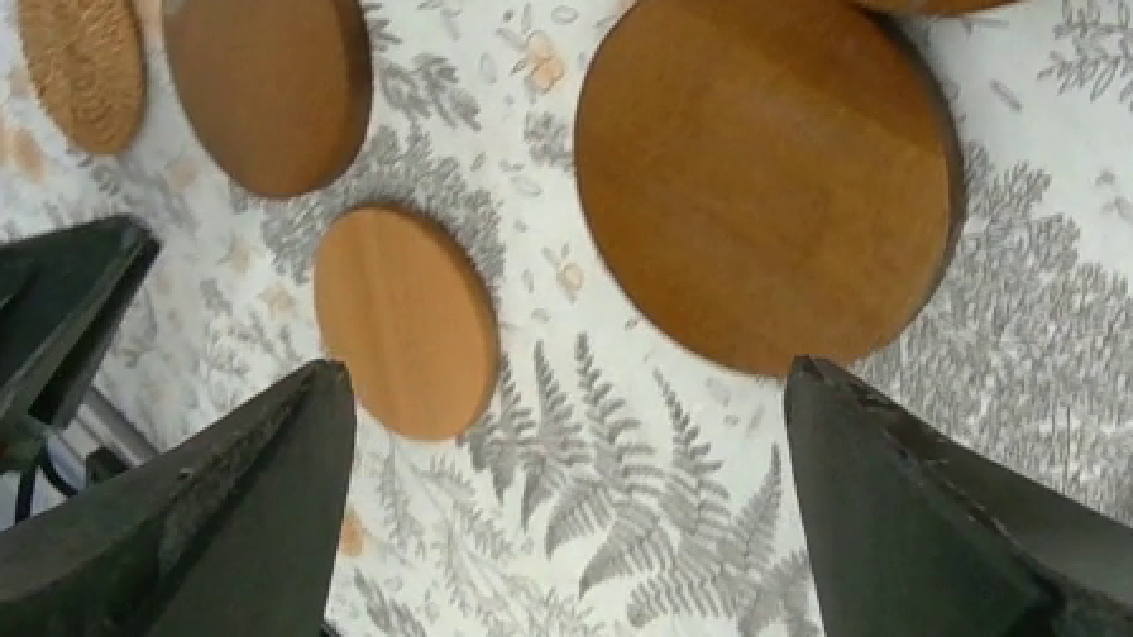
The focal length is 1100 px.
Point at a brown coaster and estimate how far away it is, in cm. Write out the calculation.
Position in the image: (767, 155)
Opposite edges: (596, 56), (931, 288)
Apparent span = √((931 − 596)² + (288 − 56)²) = 407 px
True span ≈ 10.8 cm
Depth = focal length × true span / apparent span = 1100 × 10.8 / 407 = 29.2 cm
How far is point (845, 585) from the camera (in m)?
0.116
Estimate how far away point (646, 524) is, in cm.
35.6
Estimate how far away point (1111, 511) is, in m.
0.259
